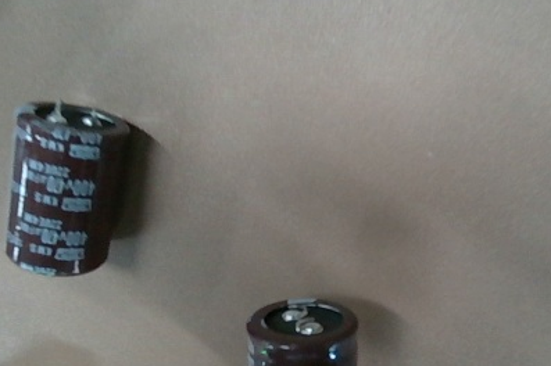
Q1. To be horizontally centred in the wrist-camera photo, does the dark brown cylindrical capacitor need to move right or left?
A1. right

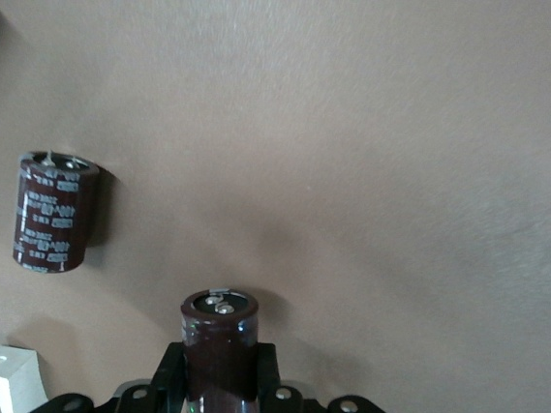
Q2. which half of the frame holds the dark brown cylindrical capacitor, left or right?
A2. left

